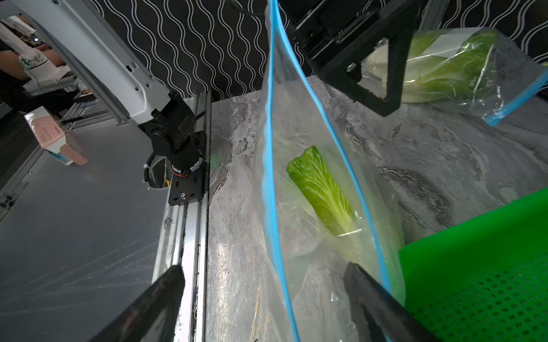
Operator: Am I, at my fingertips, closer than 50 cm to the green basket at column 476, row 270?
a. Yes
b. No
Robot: a.
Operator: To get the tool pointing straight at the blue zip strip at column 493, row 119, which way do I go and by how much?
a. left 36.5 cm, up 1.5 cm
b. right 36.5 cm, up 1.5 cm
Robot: b.
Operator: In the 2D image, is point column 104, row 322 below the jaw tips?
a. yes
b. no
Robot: a.
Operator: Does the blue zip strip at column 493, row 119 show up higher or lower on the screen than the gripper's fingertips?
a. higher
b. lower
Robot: a.
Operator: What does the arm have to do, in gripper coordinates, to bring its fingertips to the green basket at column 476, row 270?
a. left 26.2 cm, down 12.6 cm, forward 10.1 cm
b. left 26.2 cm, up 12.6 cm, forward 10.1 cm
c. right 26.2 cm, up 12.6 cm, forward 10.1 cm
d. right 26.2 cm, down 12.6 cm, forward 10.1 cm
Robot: d.
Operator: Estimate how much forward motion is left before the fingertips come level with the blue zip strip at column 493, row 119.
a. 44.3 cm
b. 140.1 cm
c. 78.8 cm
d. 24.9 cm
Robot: d.
